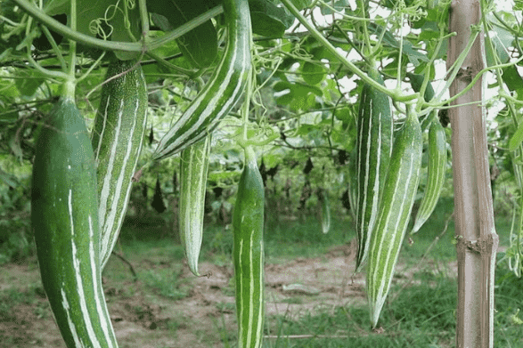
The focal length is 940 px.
how far away is the striped gourd at <393, 214> from the camera in this shot
Give it in m. Leave out the unit.
1.137
